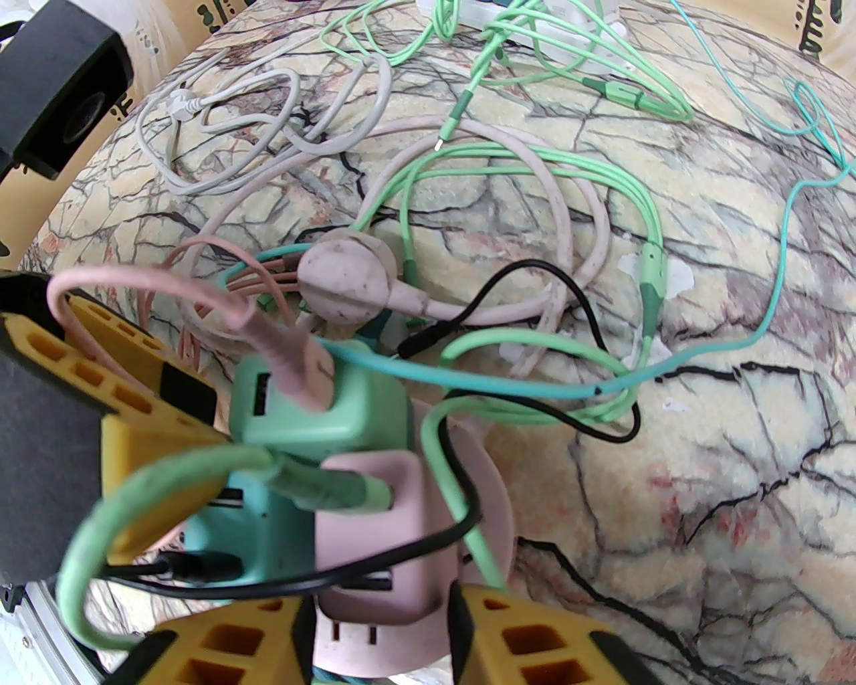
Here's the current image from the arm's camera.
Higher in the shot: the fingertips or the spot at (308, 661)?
The fingertips.
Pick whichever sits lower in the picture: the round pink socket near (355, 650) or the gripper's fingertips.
The round pink socket near (355, 650).
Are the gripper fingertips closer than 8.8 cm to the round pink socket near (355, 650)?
Yes.
